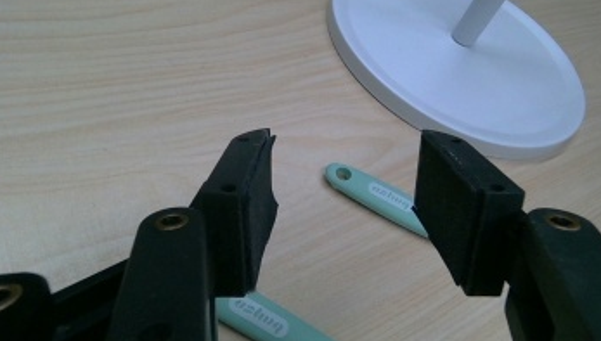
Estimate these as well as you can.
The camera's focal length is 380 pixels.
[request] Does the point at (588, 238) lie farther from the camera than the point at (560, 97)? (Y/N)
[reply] N.
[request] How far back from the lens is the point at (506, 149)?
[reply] 23 centimetres.
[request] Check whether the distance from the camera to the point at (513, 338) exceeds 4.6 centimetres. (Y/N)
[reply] Y.
